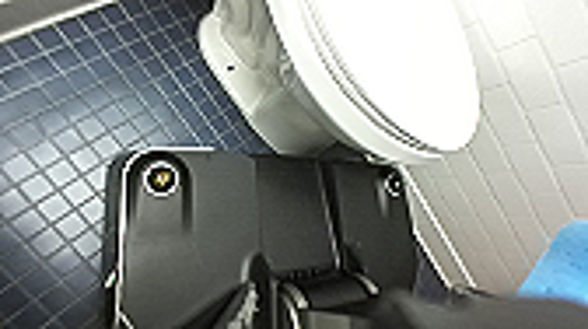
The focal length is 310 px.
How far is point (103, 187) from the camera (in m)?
0.704
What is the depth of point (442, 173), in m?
1.006
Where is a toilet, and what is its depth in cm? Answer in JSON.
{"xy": [344, 71], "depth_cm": 50.3}
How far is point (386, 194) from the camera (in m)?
0.766
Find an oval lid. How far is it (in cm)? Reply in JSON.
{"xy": [393, 43], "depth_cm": 53.6}
